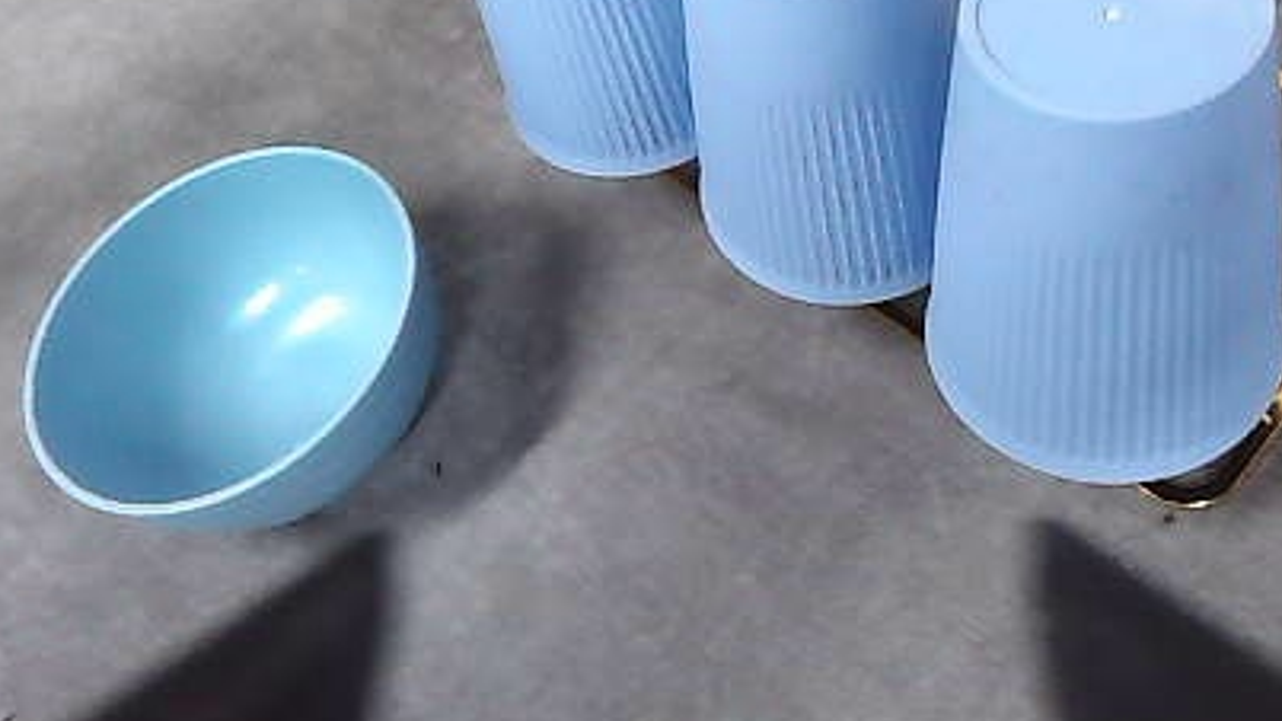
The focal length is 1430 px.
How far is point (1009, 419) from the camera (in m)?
0.315
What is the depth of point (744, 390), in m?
0.408
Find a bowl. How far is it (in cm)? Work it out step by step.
Pixel: (231, 336)
Opposite edges: (33, 338), (438, 338)
Span in pixels = 438 - 33 = 405 px
Real span: about 11.8 cm
Distance from the camera = focal length * real span / span in pixels = 1430 * 11.8 / 405 = 41.7 cm
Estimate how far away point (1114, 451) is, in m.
0.308
